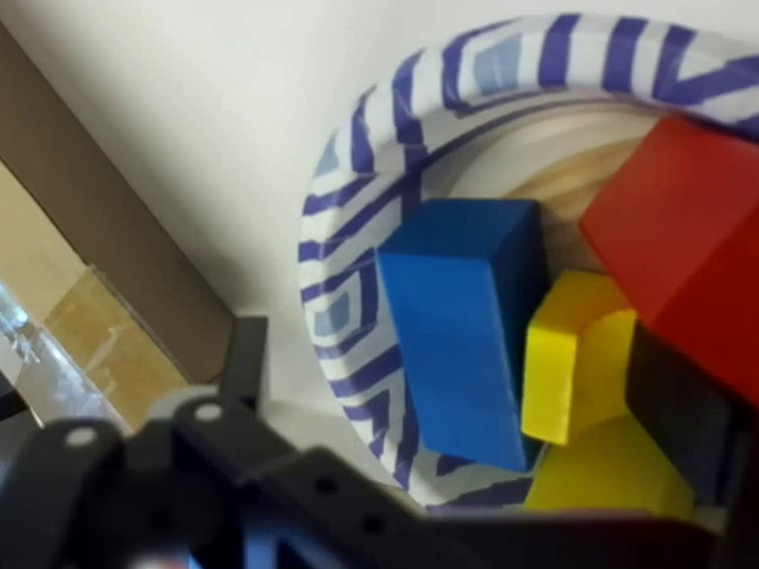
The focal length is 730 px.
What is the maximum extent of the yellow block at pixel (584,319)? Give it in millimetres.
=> 39 mm
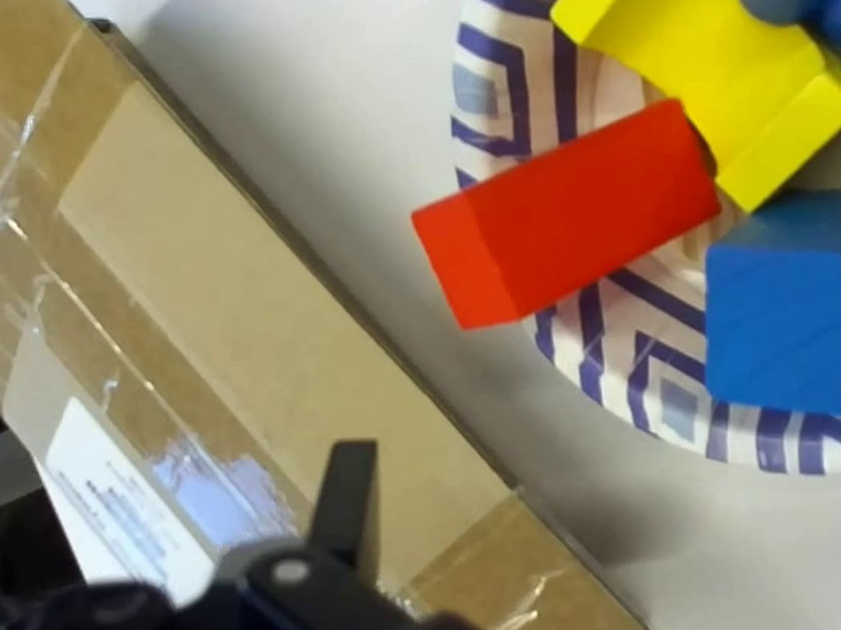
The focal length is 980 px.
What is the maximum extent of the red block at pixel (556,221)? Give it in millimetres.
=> 64 mm
